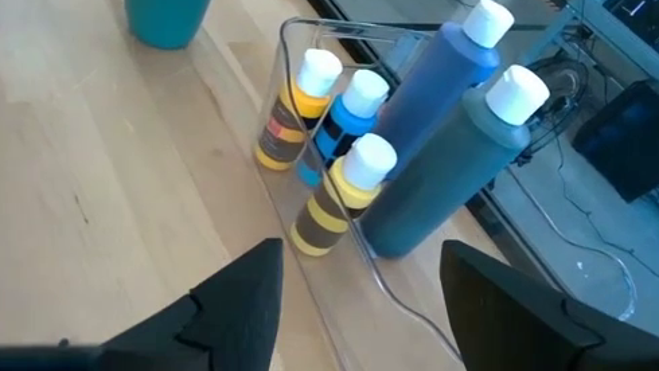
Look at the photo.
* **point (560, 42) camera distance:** 281 cm
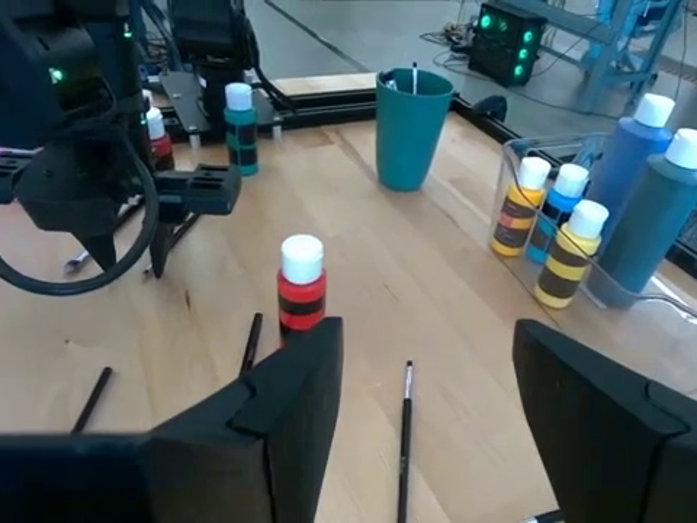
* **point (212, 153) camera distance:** 60 cm
